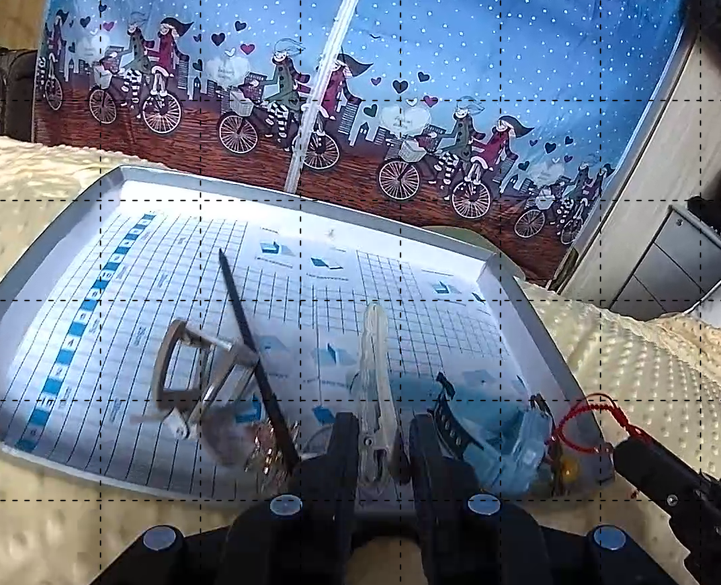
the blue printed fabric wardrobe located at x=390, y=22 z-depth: 69.8cm.
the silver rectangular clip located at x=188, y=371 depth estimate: 20.3cm.
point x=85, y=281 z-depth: 22.1cm.
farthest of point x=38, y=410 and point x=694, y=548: Point x=38, y=410.
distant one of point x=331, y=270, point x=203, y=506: Point x=331, y=270.
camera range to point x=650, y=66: 72.6cm.
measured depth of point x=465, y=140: 82.9cm.
